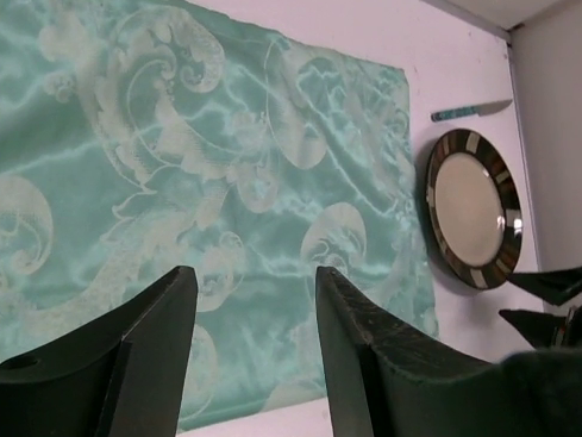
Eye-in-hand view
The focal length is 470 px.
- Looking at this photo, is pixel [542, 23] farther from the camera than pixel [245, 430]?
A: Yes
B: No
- A
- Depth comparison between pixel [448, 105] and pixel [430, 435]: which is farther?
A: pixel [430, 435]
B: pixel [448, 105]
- B
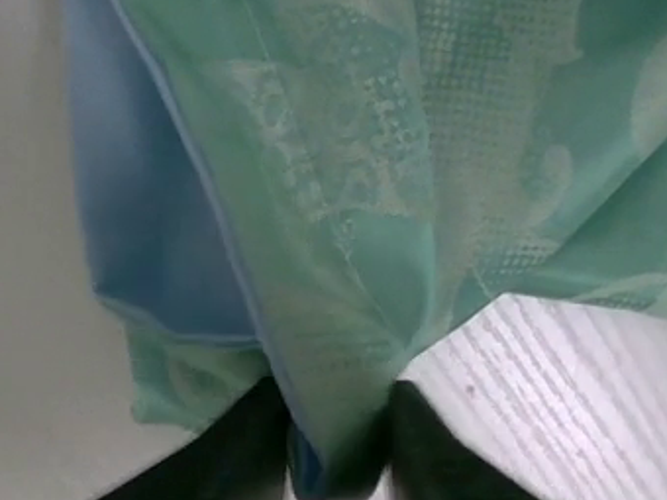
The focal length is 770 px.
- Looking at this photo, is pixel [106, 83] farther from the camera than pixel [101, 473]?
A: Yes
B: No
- B
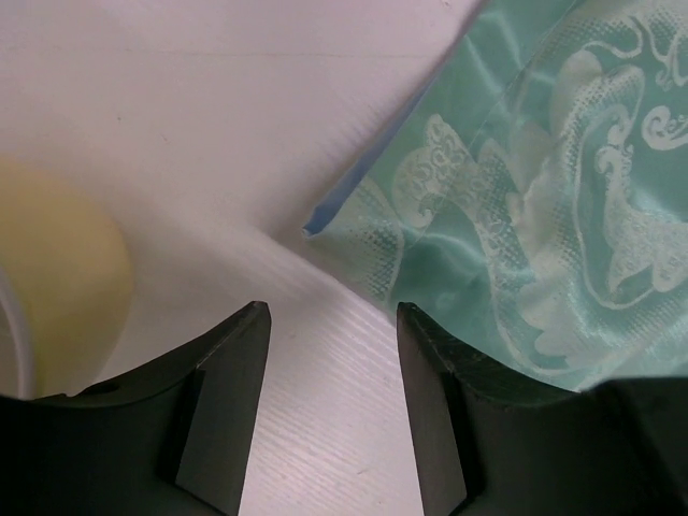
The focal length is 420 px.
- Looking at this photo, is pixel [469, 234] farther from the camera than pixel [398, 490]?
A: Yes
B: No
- B
